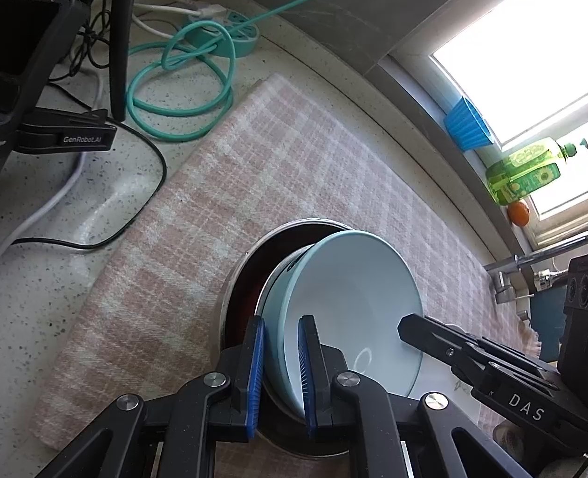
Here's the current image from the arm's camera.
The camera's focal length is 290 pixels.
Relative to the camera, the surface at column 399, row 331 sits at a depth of 16.8 centimeters.
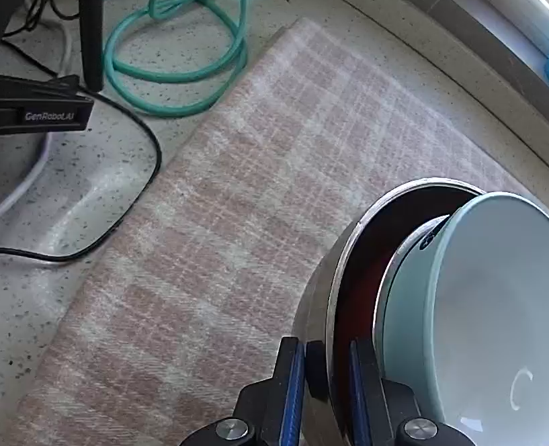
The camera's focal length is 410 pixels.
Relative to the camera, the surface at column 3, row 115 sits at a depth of 16.5 centimeters.
